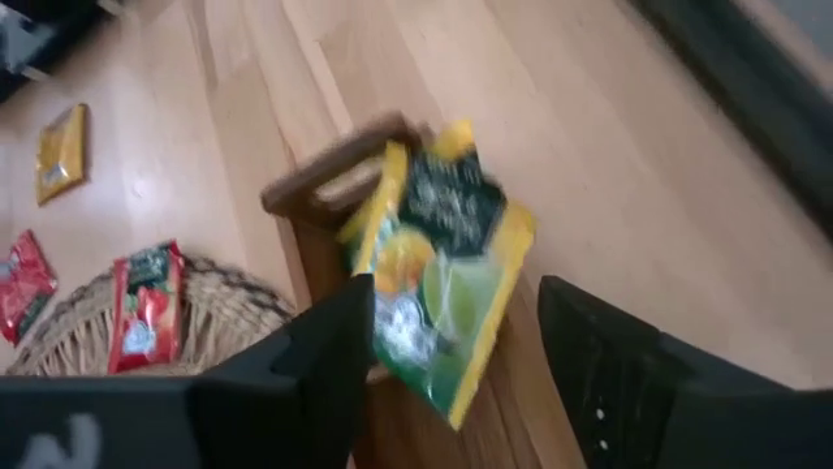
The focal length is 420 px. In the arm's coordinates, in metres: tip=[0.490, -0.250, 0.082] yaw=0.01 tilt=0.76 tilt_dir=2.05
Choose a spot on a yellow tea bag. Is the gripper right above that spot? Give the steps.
Yellow tea bag: pixel (440, 266)
Going straight down, the gripper lands at: (478, 311)
Gap right in the image ≈ -0.011 m
Gap up in the image ≈ 0.014 m
Image right, in the arm's axes = (cos(yaw), sin(yaw)) = (cos(0.01), sin(0.01)) = (1.000, 0.010)
Image up, in the arm's axes = (-sin(yaw), cos(yaw)) = (-0.010, 1.000)
Move = gap right · image right + gap up · image up = -0.011 · (1.000, 0.010) + 0.014 · (-0.010, 1.000) = (-0.011, 0.014) m
Target = tip + move = (0.490, -0.250) + (-0.011, 0.014) = (0.479, -0.236) m
Length of the move = √((-0.011)² + 0.014²) = 0.018 m
Lined up (within 0.02 m)? 0.018 < 0.02, so yes
